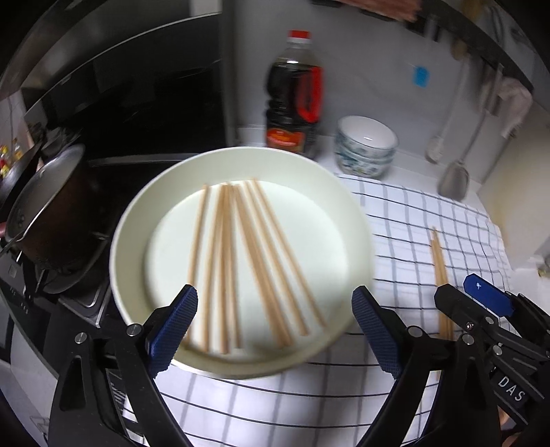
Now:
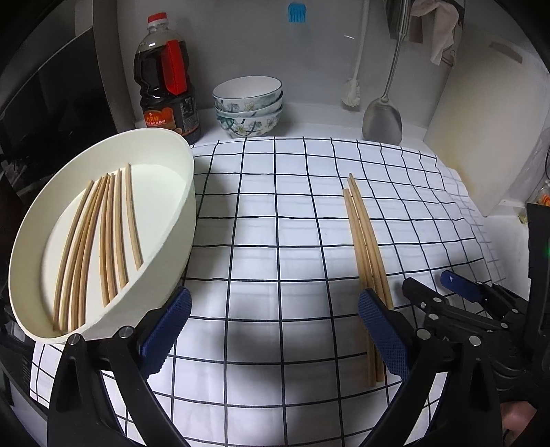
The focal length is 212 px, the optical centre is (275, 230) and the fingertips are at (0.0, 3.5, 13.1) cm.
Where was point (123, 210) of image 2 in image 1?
[269, 227]
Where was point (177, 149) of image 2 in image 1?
[327, 184]
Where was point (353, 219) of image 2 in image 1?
[437, 266]
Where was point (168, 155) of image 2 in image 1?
[311, 184]
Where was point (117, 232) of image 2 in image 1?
[267, 248]
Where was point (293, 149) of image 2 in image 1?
[397, 198]
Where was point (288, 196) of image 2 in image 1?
[397, 241]
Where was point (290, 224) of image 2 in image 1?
[400, 265]
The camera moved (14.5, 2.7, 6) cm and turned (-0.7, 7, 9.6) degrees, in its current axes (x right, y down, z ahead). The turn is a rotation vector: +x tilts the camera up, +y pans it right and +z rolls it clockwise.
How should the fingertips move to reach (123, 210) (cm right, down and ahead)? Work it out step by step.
In image 1: (269, 227)
Lens distortion: too large to triangulate
Depth: about 21.4 cm
Right of the camera: about -18.9 cm
Down from the camera: about -2.5 cm
From the fingertips = (right, down, depth) - fingertips = (-18.9, -2.5, 21.4) - (0.0, 3.5, 13.1) = (-18.9, -6.0, 8.3) cm
If I closed now, would that point be between the fingertips? no
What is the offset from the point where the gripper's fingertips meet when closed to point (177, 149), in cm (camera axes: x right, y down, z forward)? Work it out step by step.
In image 1: (327, 184)
Lens distortion: too large to triangulate
Depth: about 21.6 cm
Right of the camera: about -11.4 cm
Down from the camera: about -9.4 cm
From the fingertips = (right, down, depth) - fingertips = (-11.4, -9.4, 21.6) - (0.0, 3.5, 13.1) = (-11.4, -12.9, 8.5) cm
If I closed now, would that point be between the fingertips? no
